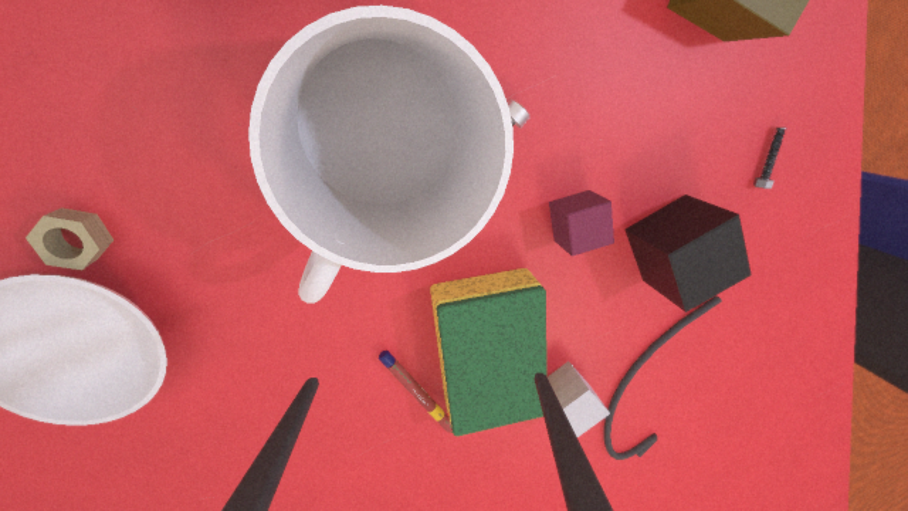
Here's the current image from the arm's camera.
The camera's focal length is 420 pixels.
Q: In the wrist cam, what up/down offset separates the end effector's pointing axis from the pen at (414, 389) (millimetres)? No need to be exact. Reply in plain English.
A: In the wrist view, the vertical jog that puts the tool tip in line with the pen at (414, 389) is 119 mm down.
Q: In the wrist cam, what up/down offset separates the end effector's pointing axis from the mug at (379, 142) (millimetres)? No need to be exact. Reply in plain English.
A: In the wrist view, the vertical jog that puts the tool tip in line with the mug at (379, 142) is 46 mm up.
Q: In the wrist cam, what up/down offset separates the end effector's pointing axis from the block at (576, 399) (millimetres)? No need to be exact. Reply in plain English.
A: In the wrist view, the vertical jog that puts the tool tip in line with the block at (576, 399) is 125 mm down.
